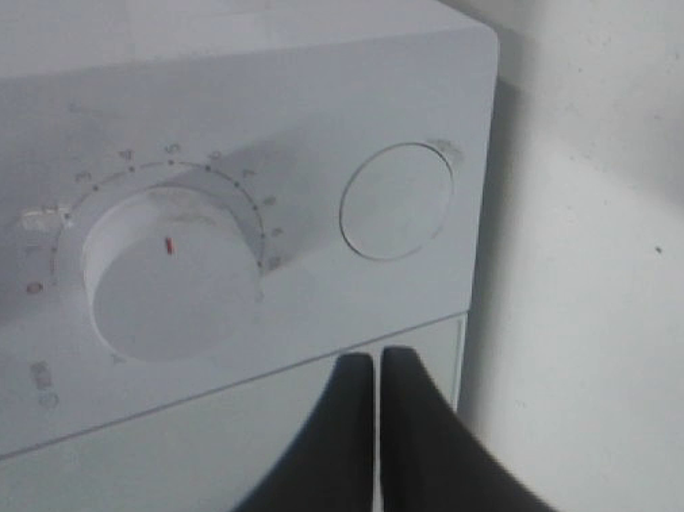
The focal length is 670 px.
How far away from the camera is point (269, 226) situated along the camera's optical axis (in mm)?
161

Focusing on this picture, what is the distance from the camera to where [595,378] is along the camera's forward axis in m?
0.178

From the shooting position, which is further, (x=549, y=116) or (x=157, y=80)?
(x=549, y=116)

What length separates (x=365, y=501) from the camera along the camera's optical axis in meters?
0.075

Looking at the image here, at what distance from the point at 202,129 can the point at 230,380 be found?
7.2cm

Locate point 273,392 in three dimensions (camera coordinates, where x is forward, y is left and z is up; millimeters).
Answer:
(191, 19, -38)

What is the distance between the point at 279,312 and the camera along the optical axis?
176 millimetres

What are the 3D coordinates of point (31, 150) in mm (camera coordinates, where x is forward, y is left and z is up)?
(134, 61, 21)

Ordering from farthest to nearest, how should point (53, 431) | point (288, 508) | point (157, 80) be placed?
1. point (53, 431)
2. point (157, 80)
3. point (288, 508)

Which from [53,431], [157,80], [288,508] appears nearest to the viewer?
[288,508]

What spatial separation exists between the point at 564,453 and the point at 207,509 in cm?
10.6

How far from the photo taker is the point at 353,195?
165mm

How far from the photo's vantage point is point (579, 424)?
0.187m

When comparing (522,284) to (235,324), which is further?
(522,284)

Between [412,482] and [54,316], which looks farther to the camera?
[54,316]

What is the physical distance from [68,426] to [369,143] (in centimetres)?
10.2

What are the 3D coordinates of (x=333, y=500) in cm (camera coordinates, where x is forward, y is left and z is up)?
(7.4, 0.1, -2.6)

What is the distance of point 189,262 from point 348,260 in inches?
1.85

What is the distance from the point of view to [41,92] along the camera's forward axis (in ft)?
0.426

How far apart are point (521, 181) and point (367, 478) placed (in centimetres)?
12.9

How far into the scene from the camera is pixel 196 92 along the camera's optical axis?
13.9 cm

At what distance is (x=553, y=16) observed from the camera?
0.550 ft
